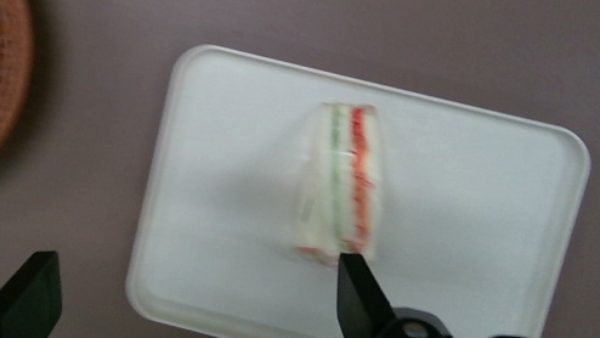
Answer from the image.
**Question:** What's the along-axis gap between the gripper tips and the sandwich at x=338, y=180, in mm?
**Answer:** 206mm

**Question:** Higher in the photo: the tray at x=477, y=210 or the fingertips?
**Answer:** the tray at x=477, y=210

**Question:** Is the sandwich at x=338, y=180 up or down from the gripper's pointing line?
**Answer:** down

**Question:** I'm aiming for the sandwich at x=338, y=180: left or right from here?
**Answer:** right

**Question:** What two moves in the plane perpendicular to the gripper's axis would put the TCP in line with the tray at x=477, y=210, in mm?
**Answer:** right: 234mm, then down: 86mm

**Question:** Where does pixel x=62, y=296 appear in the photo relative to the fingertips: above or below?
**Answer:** below

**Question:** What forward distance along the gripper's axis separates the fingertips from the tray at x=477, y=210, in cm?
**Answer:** 25cm

